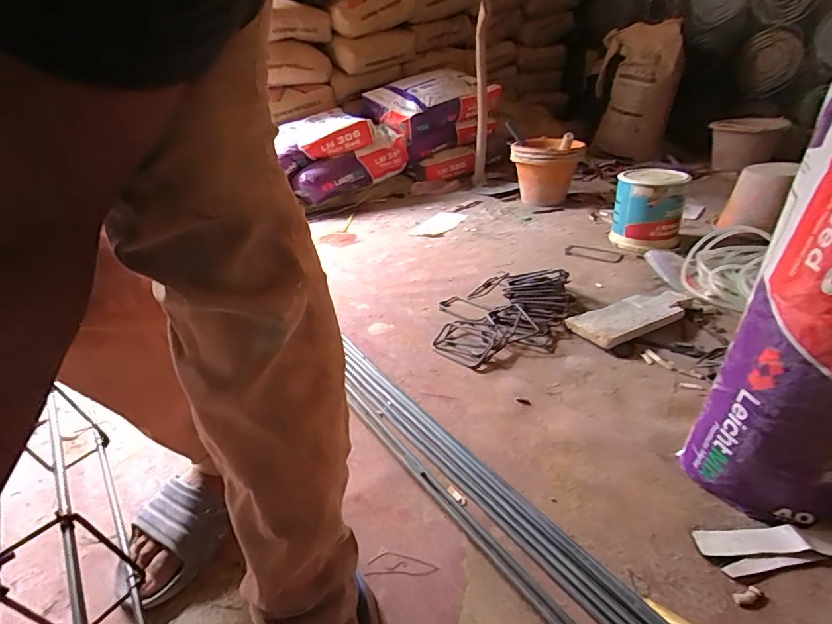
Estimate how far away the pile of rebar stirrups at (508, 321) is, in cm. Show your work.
Opposite edges: (434, 338), (575, 303)
Real size ≈ 31.0 cm
Size in pixels = √((575 − 434)² + (338 − 303)²) = 145 px
Focal length ≈ 460 px
Depth = focal length × real size / size in pixels = 460 × 31.0 / 145 = 98.3 cm
